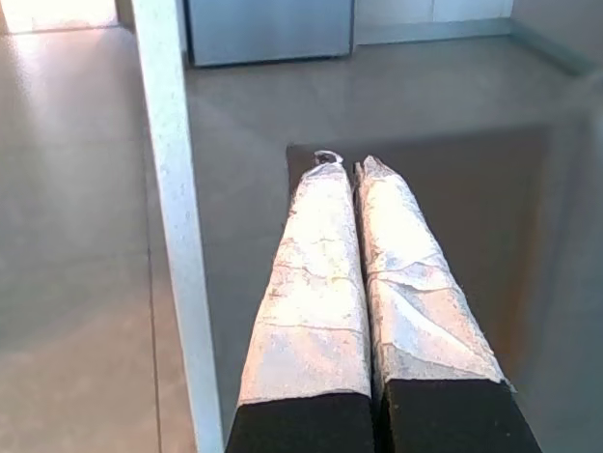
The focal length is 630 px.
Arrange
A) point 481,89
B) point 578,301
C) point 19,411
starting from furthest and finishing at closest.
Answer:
point 481,89, point 19,411, point 578,301

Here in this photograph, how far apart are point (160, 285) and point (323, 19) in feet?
4.660

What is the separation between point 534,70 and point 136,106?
1.474m

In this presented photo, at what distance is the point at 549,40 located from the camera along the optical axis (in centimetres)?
241.3

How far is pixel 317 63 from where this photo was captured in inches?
95.98

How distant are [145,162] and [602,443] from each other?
1635 millimetres

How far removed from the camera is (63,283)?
1363mm

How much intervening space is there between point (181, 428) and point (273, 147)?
99.8 centimetres

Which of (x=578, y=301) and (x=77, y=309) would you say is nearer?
(x=578, y=301)

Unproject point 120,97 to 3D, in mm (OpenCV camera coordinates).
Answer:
(-626, -452, 2175)

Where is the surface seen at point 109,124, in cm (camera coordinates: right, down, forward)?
(-61.2, -33.0, 201.0)

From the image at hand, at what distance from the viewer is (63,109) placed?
6.859 ft

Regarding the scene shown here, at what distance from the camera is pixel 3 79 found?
2311mm

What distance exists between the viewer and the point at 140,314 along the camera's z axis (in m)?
1.283

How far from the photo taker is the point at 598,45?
7.029ft

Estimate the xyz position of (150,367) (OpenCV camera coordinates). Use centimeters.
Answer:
(-27.5, 26.1, 116.5)

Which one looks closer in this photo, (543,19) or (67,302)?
(67,302)

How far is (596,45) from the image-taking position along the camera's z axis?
2153mm

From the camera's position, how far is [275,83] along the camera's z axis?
89.47 inches

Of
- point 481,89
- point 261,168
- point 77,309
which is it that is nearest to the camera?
point 77,309

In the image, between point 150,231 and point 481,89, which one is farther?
point 481,89

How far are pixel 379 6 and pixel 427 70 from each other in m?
0.350
